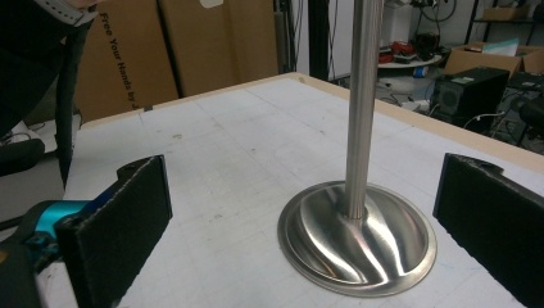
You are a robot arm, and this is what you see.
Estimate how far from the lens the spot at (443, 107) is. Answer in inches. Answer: It's about 64.9 inches away.
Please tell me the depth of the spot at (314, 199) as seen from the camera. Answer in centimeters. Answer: The depth is 30.9 centimeters.
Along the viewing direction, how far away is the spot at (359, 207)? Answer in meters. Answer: Roughly 0.263 meters.
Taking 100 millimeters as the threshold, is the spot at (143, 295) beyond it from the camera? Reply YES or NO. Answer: YES
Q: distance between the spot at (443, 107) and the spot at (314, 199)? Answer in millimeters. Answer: Around 1687 millimeters.
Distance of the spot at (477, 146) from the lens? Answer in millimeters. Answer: 382 millimeters from the camera.
